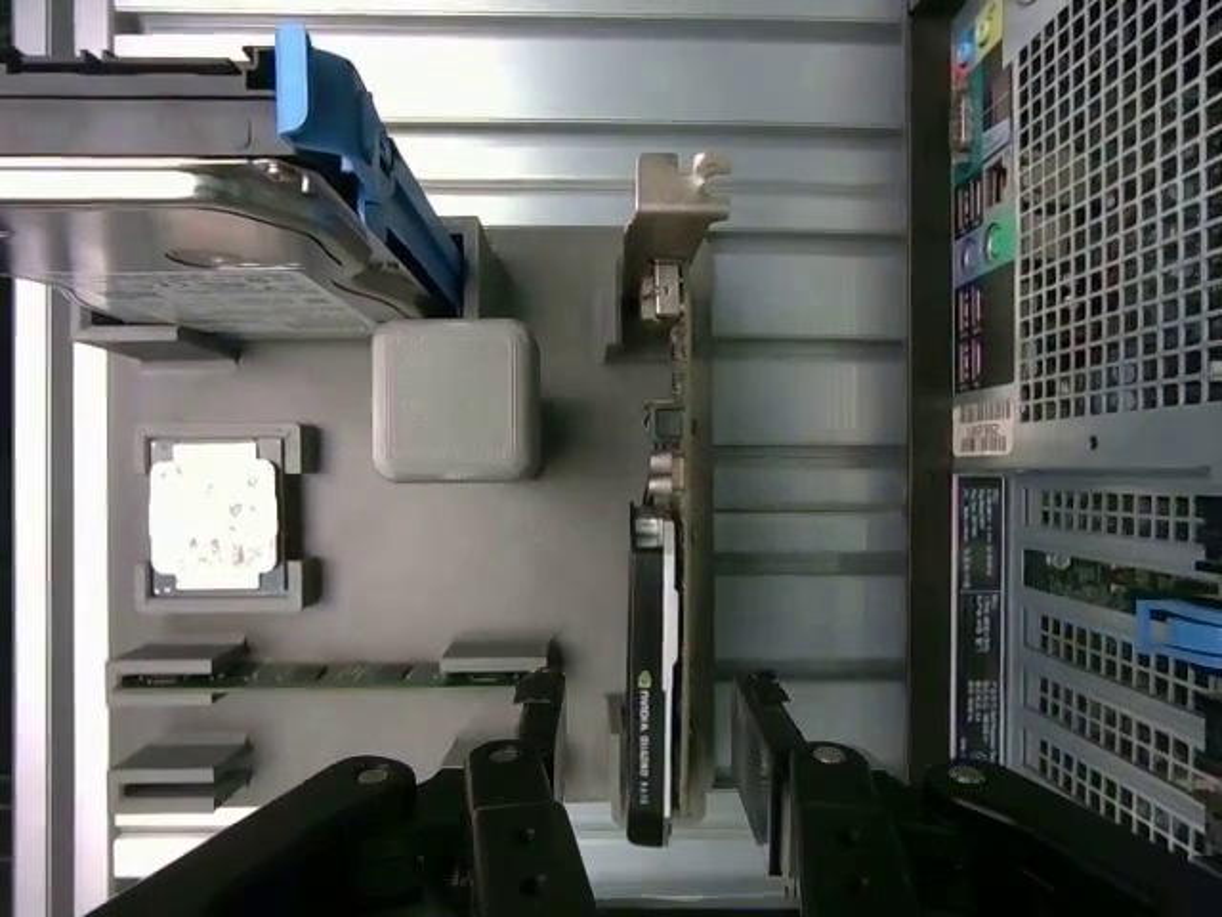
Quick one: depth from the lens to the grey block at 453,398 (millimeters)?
About 131 millimeters.
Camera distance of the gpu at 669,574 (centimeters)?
About 19.7 centimeters.
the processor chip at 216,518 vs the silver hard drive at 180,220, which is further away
The processor chip.
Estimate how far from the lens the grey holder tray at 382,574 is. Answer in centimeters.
About 27.2 centimeters.
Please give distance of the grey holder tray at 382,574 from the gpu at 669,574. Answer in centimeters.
About 12.3 centimeters.
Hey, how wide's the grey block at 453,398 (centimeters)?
About 3.0 centimeters.
